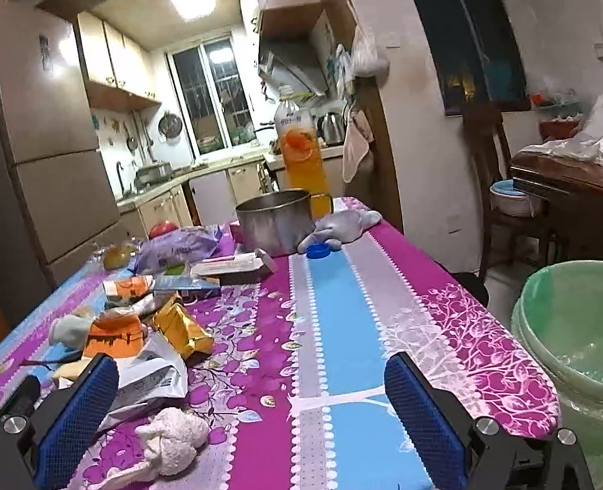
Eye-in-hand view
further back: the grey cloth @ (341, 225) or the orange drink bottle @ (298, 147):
orange drink bottle
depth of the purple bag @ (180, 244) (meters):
0.62
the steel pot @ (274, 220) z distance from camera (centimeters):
55
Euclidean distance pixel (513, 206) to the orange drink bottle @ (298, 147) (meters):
1.17
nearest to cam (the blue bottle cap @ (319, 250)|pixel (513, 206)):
blue bottle cap @ (319, 250)
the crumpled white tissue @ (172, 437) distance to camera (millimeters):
185
